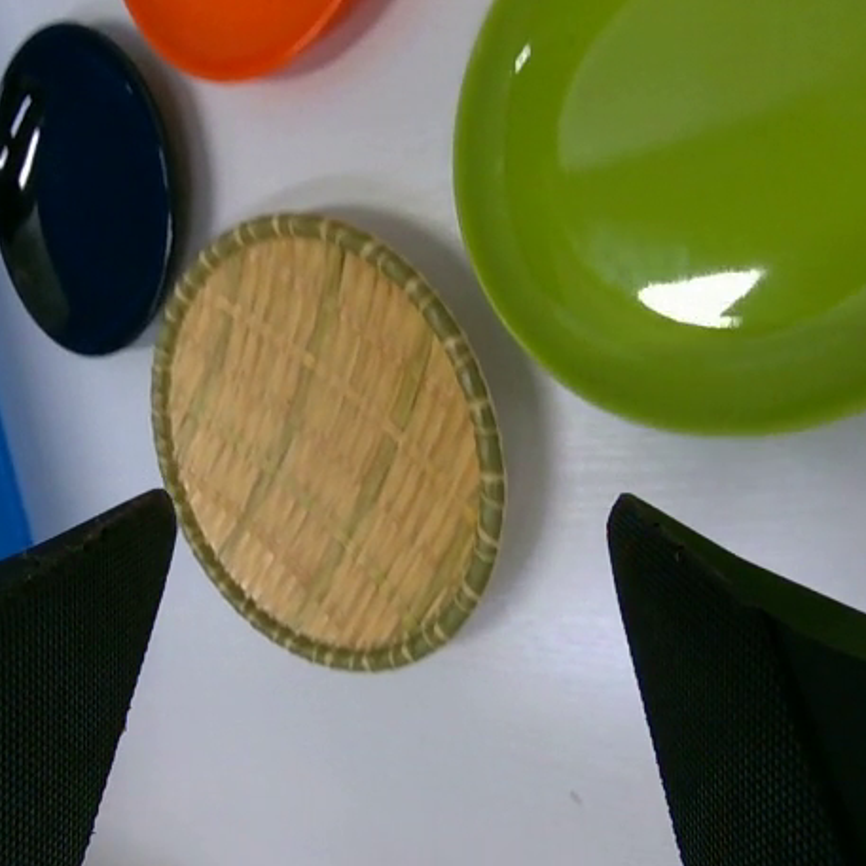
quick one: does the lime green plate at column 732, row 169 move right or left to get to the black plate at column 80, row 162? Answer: left
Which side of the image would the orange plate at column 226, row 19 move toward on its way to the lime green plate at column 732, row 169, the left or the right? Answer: right
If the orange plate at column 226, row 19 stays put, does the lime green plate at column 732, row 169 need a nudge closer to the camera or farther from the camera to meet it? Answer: farther
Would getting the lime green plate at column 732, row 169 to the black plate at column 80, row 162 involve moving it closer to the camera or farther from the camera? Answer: farther
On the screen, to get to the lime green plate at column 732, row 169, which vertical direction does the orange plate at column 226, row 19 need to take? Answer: down
